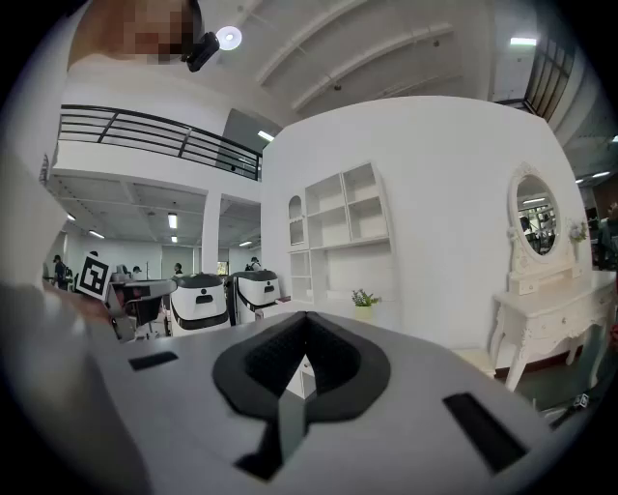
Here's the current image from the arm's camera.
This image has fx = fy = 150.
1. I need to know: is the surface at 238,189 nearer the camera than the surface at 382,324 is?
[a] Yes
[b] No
b
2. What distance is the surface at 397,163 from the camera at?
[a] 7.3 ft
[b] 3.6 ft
b
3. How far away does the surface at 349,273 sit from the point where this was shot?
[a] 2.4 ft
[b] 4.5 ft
b
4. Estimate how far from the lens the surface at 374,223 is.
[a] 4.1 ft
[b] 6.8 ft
a
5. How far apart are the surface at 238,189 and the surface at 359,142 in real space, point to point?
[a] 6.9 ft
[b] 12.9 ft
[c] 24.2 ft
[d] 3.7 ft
a
